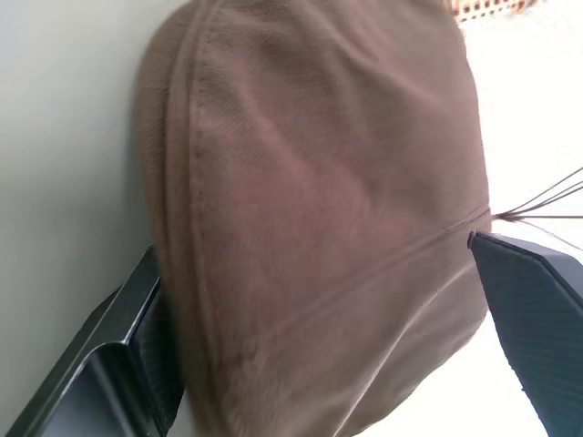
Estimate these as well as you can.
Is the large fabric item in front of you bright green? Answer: No, the large fabric item is brown.
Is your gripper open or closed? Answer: My gripper is open, with its fingers spread apart.
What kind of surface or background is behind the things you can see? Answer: A plain, pale surface
depth check: the spot at column 259, row 370 beyond the spot located at column 319, row 182? Answer: No.
Need to know if the spot at column 73, row 273 is further from the camera than the spot at column 330, row 114. Answer: No.
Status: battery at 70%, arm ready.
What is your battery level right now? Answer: 70%
Camera-to-spot at column 271, row 345 range? Use a full sentence. Answer: The spot at column 271, row 345 sits 74mm from the camera.
